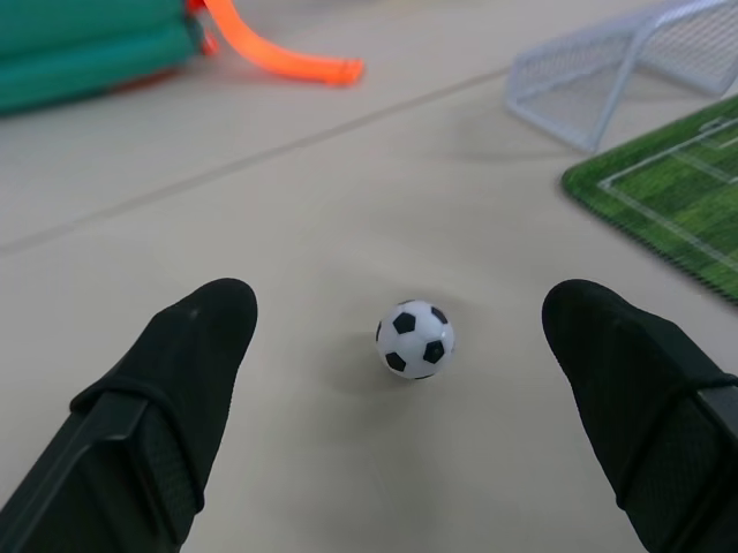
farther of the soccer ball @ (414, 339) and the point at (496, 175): the point at (496, 175)
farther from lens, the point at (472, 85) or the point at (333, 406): the point at (472, 85)
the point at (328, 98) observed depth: 28.2 cm
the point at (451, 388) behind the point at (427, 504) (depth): 2.3 cm
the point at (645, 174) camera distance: 20.0 cm
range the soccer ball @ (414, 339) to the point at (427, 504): 4.4 cm
